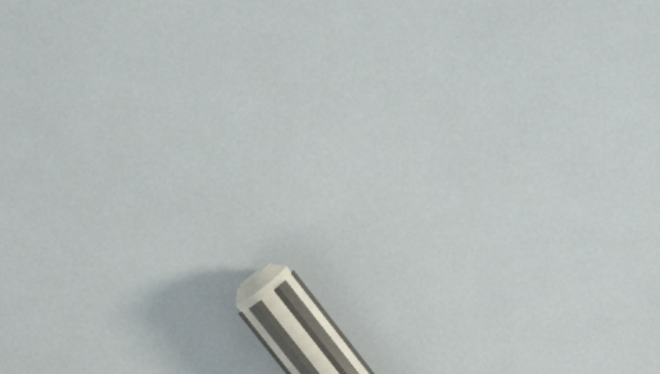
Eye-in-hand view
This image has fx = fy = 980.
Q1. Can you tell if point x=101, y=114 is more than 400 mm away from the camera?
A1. no

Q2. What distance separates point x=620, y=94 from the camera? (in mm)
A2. Approximately 240 mm.

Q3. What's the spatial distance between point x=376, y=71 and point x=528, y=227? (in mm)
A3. Around 54 mm, point to point.

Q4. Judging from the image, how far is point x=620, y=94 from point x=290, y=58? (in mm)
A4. roughly 82 mm

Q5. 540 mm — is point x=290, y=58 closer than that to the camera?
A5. yes

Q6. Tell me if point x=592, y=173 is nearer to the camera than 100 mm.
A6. no

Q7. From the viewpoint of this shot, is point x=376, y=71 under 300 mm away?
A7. yes

